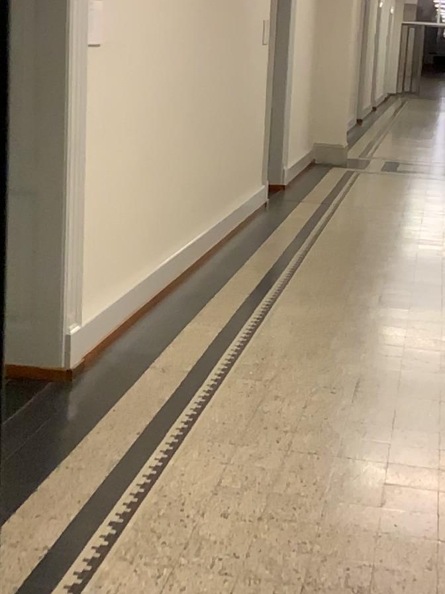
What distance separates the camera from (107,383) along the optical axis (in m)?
4.84

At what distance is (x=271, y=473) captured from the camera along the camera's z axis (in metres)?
4.01

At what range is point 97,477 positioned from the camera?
3.88 metres

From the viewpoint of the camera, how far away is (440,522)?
3.67 m

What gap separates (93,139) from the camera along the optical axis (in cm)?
479

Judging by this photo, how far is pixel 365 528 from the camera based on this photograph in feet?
11.9
